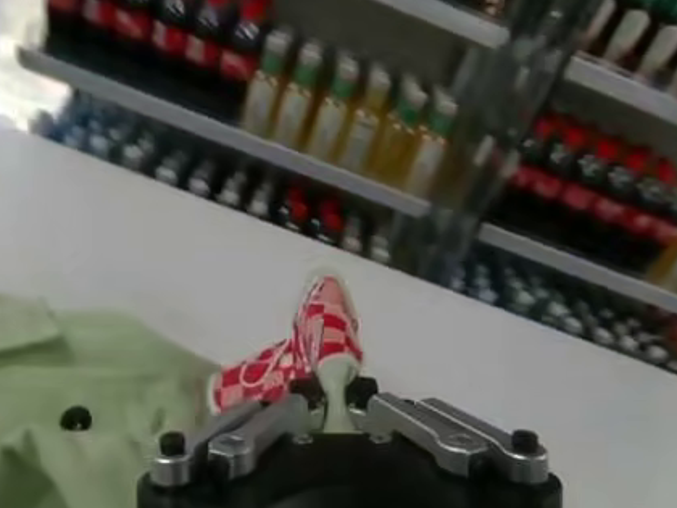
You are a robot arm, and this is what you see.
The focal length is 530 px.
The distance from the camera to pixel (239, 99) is 103.5 centimetres.
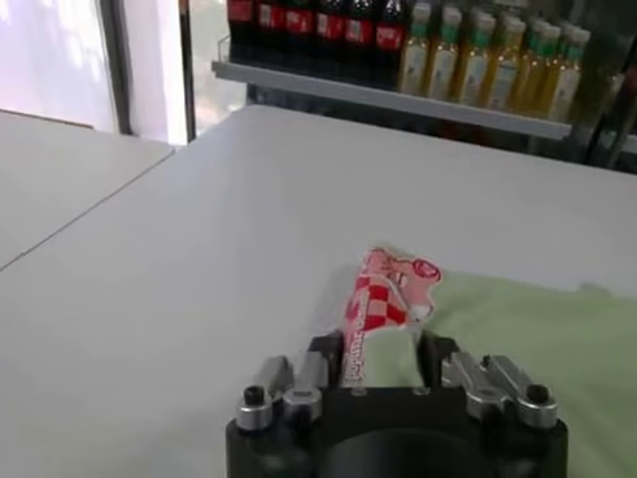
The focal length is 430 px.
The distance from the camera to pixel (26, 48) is 166.1 centimetres.
